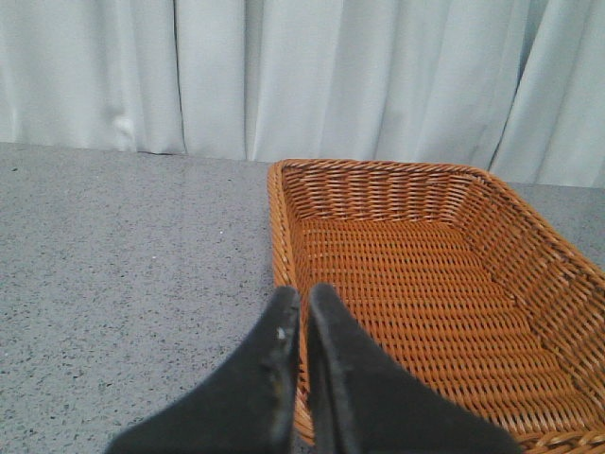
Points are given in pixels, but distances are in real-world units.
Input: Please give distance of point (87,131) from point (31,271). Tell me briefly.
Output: Around 27.7 cm, point to point.
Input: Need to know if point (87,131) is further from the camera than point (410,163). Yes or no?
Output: Yes
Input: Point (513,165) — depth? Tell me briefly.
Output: 66.0 cm, roughly.
